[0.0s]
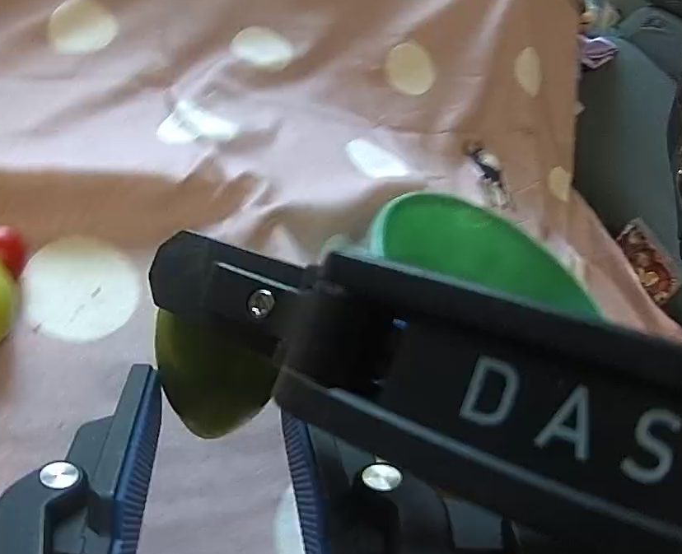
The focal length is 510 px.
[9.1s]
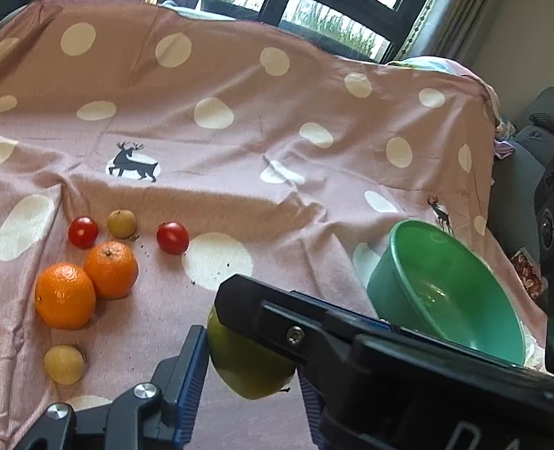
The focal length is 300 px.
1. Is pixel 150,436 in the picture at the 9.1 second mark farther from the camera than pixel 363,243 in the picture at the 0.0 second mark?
no
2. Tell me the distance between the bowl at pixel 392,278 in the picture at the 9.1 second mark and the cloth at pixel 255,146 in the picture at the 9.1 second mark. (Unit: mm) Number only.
303
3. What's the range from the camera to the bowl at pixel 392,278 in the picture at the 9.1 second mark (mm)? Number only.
231
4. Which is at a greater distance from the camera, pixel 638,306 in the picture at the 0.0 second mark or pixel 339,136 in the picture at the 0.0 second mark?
pixel 638,306 in the picture at the 0.0 second mark
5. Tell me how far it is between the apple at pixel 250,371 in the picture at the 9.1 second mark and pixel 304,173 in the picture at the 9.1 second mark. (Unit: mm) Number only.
373
